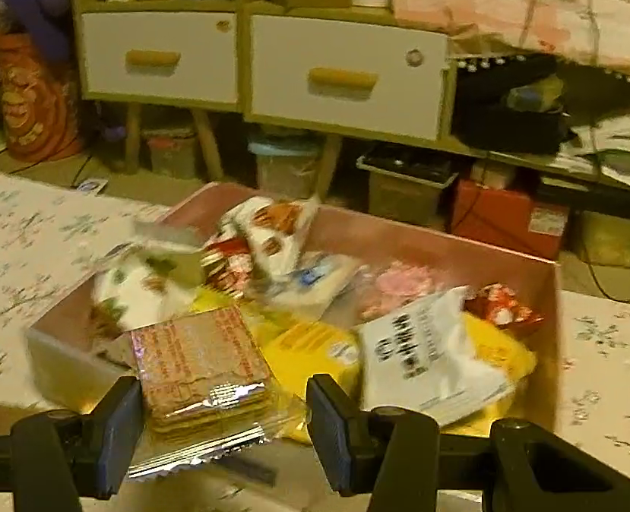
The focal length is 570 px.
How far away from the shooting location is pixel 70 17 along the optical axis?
1.15 meters

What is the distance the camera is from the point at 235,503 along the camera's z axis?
0.756 feet

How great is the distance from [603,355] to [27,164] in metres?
1.38

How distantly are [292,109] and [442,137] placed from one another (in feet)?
0.94

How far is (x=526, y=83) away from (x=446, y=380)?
32.11 inches

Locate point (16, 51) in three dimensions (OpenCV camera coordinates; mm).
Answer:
(-711, -508, 1175)

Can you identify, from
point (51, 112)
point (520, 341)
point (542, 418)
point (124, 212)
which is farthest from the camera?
point (51, 112)

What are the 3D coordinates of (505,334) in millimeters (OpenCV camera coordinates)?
(99, 40, 278)

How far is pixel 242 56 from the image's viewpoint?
102.2cm

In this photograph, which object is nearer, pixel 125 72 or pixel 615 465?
pixel 615 465

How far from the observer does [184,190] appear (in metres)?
1.22

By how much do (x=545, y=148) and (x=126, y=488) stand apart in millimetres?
920

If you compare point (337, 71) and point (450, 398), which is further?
point (337, 71)

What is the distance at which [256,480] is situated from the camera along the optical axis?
0.23 metres

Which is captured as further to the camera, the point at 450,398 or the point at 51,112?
the point at 51,112

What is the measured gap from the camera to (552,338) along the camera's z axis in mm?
284

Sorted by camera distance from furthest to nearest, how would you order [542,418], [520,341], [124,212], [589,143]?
[589,143], [124,212], [520,341], [542,418]

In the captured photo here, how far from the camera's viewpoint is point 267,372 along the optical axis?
13.9cm

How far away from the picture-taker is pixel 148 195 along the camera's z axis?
119.3cm

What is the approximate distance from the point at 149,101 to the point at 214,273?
912mm

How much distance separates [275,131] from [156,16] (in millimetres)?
341

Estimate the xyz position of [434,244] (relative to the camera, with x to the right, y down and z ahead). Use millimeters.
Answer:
(78, -7, 365)

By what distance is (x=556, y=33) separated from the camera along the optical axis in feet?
2.84
